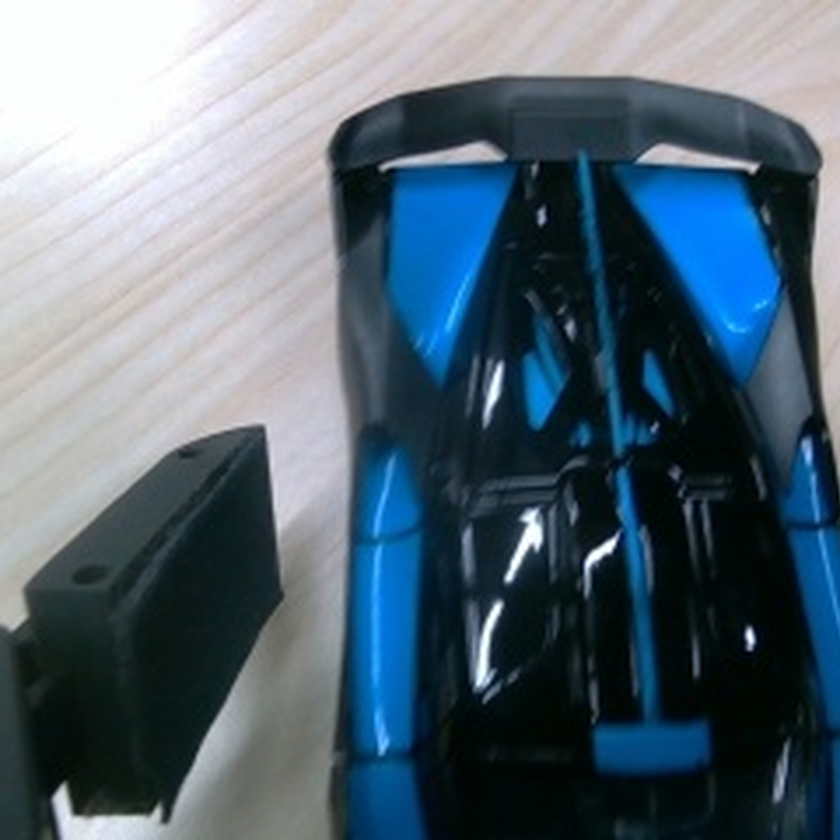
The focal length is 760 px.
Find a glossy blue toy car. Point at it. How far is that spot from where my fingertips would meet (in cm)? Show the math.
Where the fingertips would meet: pixel (548, 470), depth ≈ 11.4 cm
Glossy blue toy car: pixel (614, 673), depth ≈ 7.4 cm
Forward = object depth - fingertip depth = 7.4 - 11.4 = -4.0 cm
Right of the fingertips ≈ 0.3 cm
Down from the fingertips ≈ 1.7 cm
Distance = √(forward² + right² + down²) = √((-4.0)² + 0.3² + 1.7²) = 4.4 cm
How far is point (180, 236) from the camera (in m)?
0.133
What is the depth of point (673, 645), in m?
0.075
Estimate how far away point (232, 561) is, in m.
0.083
